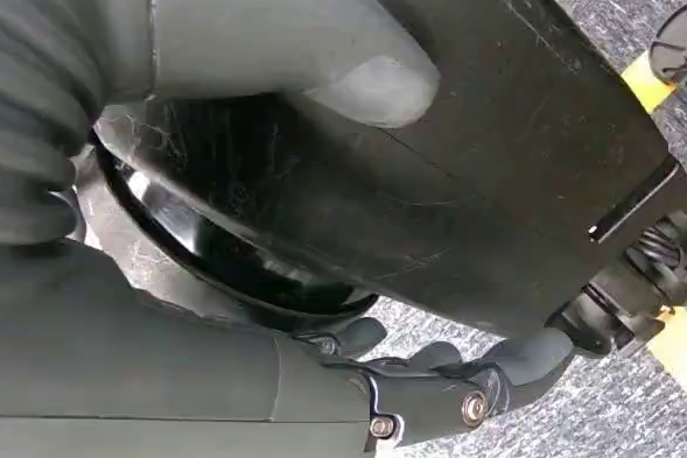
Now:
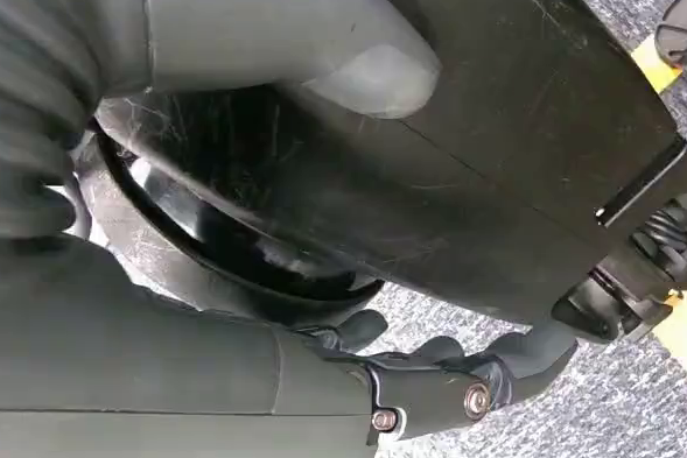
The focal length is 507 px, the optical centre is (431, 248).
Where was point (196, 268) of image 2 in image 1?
[192, 281]
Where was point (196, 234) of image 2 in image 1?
[193, 248]
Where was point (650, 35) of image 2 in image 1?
[644, 52]
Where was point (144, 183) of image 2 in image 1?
[142, 197]
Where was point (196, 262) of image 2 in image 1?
[192, 275]
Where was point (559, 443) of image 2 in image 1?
[552, 456]
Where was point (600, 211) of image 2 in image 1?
[593, 228]
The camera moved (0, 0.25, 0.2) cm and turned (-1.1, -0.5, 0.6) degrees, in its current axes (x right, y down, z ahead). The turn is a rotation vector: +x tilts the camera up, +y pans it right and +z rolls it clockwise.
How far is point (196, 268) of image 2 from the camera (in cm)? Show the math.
Same point in image 1: (192, 281)
Lens distortion: small
Without the rotation = (192, 281) rotated by (1.1, 0.5, -0.6) degrees = (198, 274)
Disparity in y = 274 - 268 = 6 px, too small to triangulate
Depth ≈ 14.9 cm
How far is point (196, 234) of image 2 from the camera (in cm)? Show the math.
Same point in image 1: (193, 248)
Lens distortion: small
Without the rotation = (193, 248) rotated by (1.1, 0.5, -0.6) degrees = (198, 241)
Disparity in y = 241 - 234 = 7 px, too small to triangulate
Depth ≈ 14.8 cm
